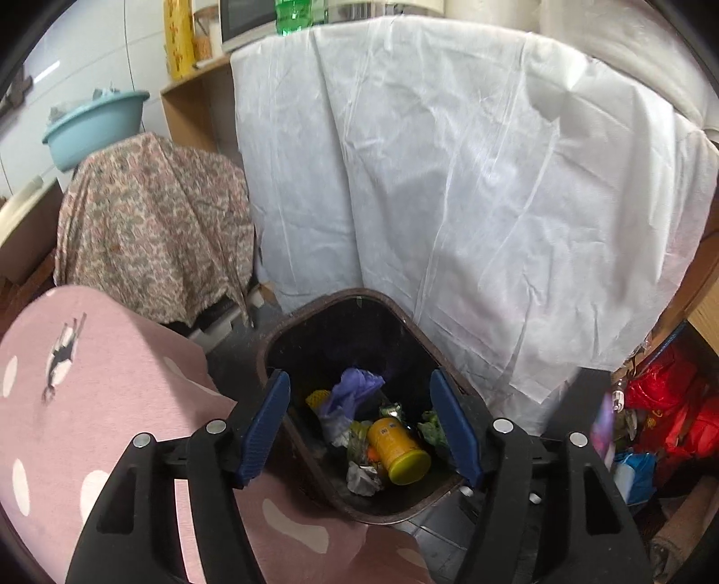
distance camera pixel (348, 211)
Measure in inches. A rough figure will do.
about 16 inches
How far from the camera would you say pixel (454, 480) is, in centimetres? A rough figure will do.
about 25 centimetres
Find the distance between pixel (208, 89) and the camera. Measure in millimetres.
about 703 millimetres
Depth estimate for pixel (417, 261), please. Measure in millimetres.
about 333 millimetres
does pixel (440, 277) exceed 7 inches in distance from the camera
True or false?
true
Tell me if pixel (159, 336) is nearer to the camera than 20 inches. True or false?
true
